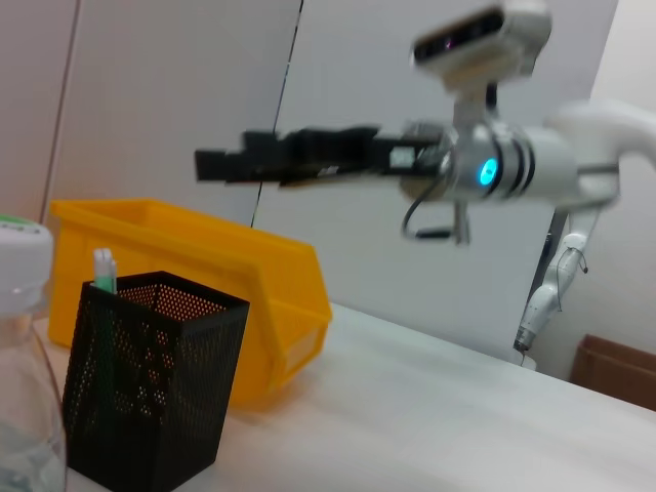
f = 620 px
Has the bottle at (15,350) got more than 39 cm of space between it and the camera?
No

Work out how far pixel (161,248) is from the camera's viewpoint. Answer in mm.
478 mm

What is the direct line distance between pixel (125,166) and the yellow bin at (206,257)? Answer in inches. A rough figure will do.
9 in

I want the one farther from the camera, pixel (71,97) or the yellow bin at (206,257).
Pixel (71,97)

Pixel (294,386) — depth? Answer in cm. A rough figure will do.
57 cm

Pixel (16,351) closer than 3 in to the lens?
No

